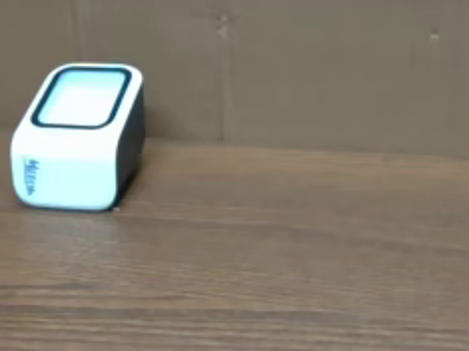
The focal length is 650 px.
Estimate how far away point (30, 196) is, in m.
0.528
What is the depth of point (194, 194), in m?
0.551
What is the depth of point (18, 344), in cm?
38.3
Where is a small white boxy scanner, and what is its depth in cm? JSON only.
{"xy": [80, 130], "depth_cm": 52.0}
